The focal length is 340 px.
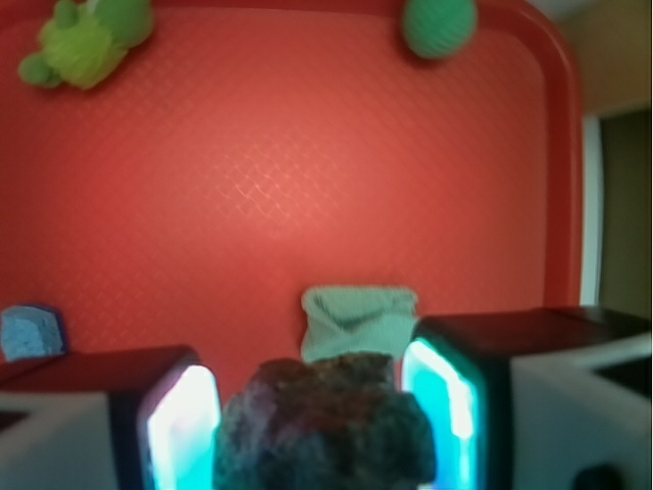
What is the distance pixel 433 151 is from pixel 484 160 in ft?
0.121

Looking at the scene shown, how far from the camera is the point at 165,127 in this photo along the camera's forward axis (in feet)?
0.627

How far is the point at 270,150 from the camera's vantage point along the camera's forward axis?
200 mm

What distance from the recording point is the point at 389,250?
0.215 metres

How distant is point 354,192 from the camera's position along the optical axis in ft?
0.684

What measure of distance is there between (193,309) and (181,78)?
0.449 feet

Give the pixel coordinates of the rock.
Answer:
(321,423)

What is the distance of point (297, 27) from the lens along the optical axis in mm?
194

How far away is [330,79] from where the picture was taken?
0.654 feet

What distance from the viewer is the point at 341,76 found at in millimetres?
200

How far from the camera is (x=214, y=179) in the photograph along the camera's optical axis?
0.649ft

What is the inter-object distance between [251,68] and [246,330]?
6.17 inches

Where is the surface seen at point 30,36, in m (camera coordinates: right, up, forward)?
(-0.166, 0.126, 0.175)

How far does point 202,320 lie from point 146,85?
0.465 feet

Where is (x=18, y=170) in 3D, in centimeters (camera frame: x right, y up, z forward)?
(-17.1, 4.6, 18.2)
